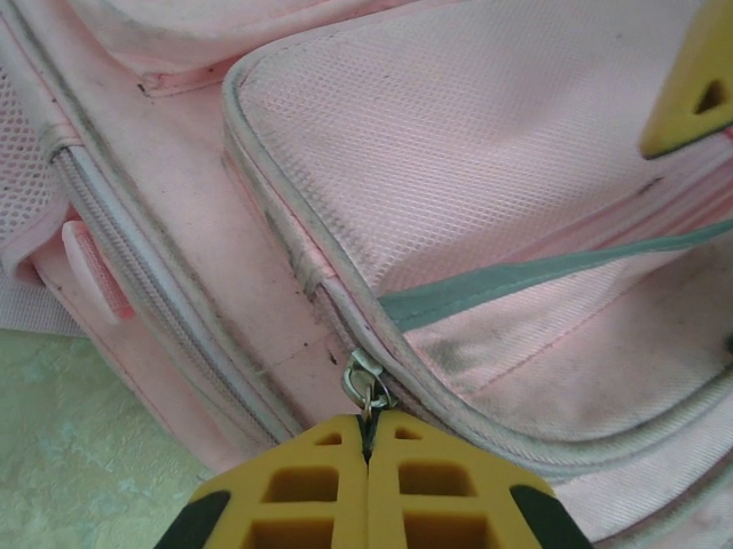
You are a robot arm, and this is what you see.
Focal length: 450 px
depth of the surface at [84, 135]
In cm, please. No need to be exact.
The surface at [84, 135] appears at a camera distance of 13 cm.

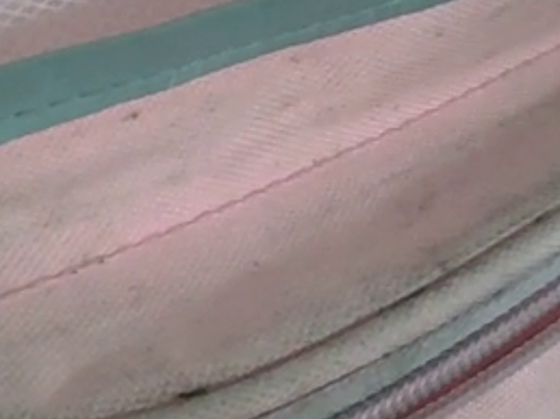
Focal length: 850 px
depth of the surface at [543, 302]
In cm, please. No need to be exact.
The surface at [543, 302] appears at a camera distance of 11 cm.

